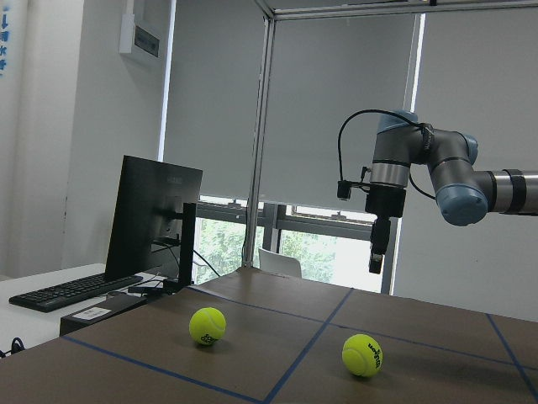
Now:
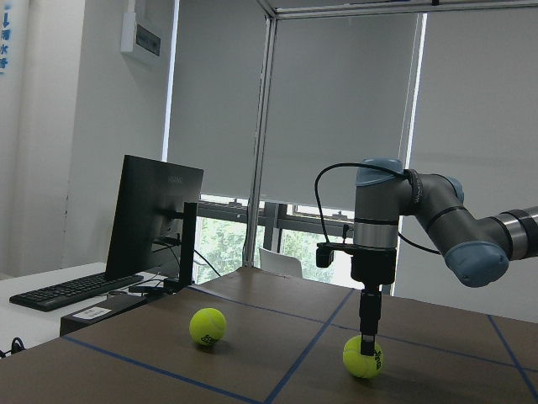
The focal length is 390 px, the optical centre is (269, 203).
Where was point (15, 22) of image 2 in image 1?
[14, 23]
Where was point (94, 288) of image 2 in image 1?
[93, 289]
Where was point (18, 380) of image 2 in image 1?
[18, 380]
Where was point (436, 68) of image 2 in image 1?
[434, 68]
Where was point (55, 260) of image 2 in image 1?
[54, 261]
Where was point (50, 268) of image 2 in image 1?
[50, 269]
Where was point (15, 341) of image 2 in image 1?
[15, 341]
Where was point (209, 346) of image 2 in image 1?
[209, 345]
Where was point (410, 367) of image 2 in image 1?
[409, 365]
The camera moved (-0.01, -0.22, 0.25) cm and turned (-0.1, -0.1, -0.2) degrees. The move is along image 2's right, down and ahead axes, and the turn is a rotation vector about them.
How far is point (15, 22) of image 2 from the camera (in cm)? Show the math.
Match in image 1: (14, 23)
Lens distortion: small
With the camera's turn undone = (14, 23) rotated by (0.1, 0.1, 0.2) degrees = (15, 21)
Disparity in y = 21 - 22 = -1 px, too small to triangulate
Depth by eye ≈ 212.4 cm
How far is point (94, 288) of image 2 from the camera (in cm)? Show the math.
Match in image 1: (93, 289)
Lens distortion: small
With the camera's turn undone = (93, 289) rotated by (0.1, 0.1, 0.2) degrees = (94, 288)
Disparity in x = 94 - 94 = 0 px, too small to triangulate
Depth by eye ≈ 123.2 cm
